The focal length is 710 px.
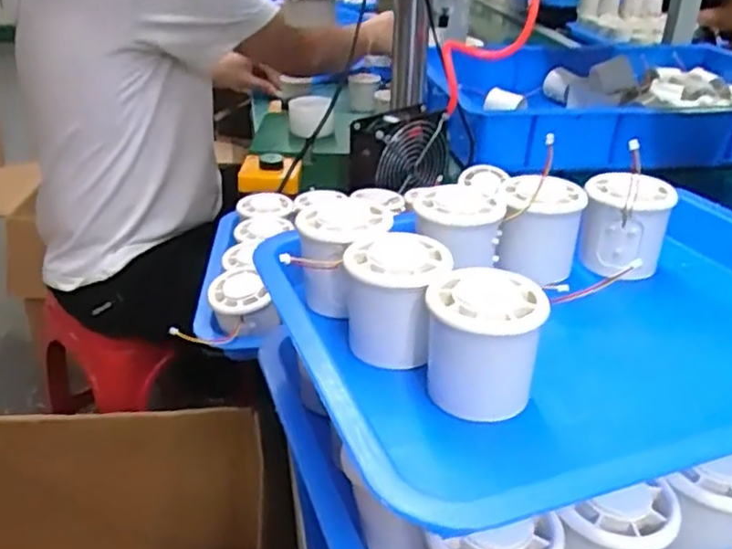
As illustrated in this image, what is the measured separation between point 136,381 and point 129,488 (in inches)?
8.71

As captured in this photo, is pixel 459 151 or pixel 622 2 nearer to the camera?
pixel 459 151

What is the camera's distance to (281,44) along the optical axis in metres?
1.074

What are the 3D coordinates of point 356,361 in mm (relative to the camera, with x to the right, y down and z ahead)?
(-5, 48, 395)

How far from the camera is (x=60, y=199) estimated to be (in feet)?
3.435

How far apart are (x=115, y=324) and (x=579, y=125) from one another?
2.413ft

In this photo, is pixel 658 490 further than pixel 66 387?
No

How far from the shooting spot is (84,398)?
4.714ft

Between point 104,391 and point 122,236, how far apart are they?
34.9cm

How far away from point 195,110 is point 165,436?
48.8 centimetres

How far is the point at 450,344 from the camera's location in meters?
0.345

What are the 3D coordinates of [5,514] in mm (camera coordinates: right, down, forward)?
(-537, 358, 1072)

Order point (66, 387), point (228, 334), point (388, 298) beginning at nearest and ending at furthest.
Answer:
point (388, 298), point (228, 334), point (66, 387)

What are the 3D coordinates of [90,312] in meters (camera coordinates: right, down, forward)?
(-0.412, 0.057, 1.071)

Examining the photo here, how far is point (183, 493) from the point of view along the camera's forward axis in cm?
107.5

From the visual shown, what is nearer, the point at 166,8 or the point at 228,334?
the point at 228,334

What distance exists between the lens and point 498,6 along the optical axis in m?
2.518

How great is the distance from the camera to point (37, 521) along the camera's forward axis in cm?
108.7

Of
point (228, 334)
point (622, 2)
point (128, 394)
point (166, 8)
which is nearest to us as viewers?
point (228, 334)

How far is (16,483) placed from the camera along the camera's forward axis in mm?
1041

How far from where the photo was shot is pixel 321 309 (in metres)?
0.435

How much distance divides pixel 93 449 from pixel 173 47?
0.578m

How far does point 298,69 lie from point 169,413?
0.576m
